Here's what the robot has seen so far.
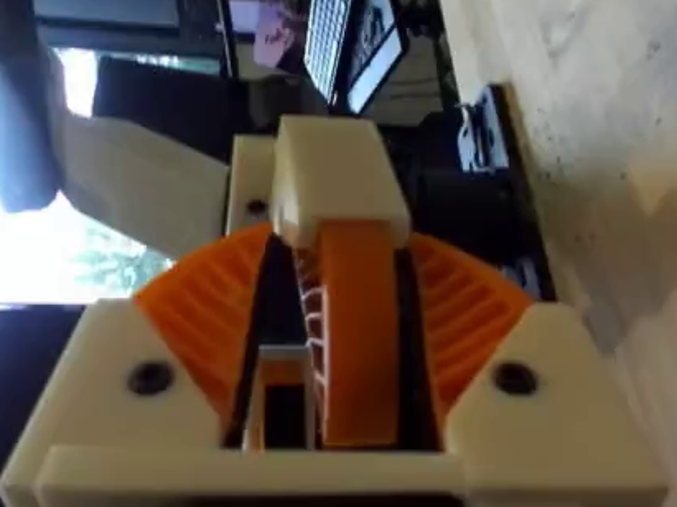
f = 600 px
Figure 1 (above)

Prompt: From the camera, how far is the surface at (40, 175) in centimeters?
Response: Estimated at 28.2 centimetres.

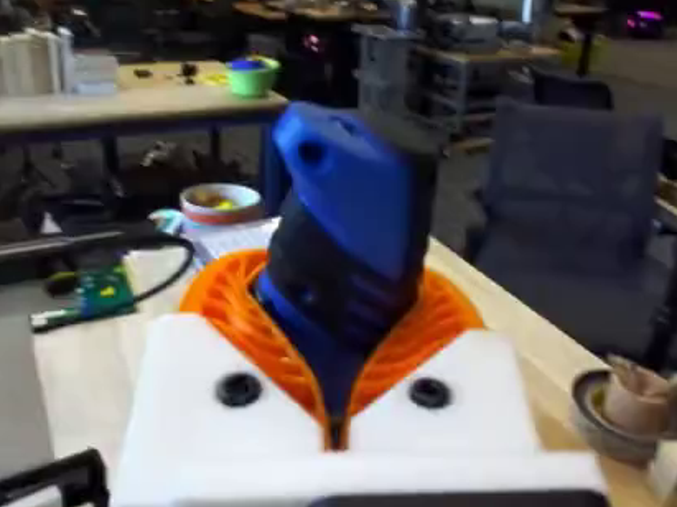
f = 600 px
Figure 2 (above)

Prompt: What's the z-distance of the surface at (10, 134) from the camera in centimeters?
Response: 178.3 centimetres, roughly.

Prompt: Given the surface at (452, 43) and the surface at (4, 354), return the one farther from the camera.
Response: My answer is the surface at (452, 43).

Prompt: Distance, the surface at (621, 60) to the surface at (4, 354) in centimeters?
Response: Approximately 553.8 centimetres.

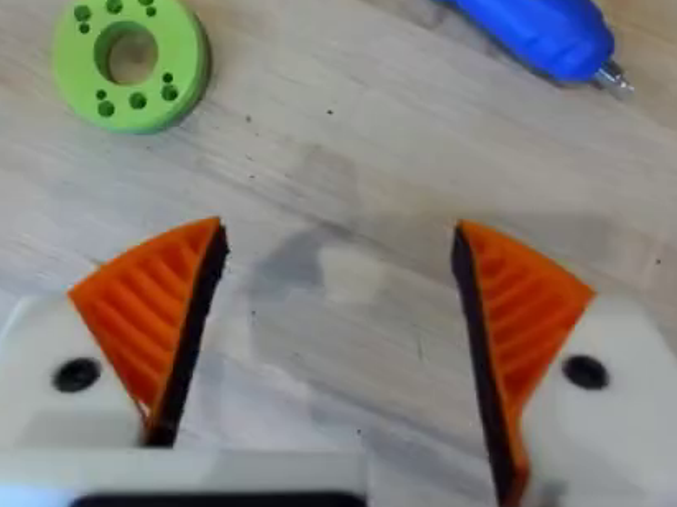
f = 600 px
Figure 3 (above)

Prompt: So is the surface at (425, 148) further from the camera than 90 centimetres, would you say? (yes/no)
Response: No

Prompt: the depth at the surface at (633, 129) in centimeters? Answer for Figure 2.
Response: It's 162.2 centimetres away.

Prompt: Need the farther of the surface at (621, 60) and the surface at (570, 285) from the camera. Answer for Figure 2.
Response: The surface at (621, 60) is the farther one.

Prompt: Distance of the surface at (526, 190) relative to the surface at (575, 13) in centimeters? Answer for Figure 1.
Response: Estimated: 10.9 centimetres.

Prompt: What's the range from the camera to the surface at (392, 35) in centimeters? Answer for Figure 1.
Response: That's 69.2 centimetres.

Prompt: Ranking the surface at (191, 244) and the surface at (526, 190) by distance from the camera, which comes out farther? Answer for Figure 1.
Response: The surface at (526, 190) sits farther back.

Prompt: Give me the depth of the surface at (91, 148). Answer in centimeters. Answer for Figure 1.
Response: About 27.5 centimetres.

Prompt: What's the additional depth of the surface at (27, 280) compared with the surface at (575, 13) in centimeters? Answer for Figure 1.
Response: That's about 226.3 centimetres.

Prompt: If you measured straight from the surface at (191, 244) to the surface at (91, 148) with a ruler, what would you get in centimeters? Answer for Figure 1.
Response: About 6.5 centimetres apart.

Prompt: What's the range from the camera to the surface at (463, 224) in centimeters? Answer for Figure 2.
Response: I'd estimate 315.1 centimetres.

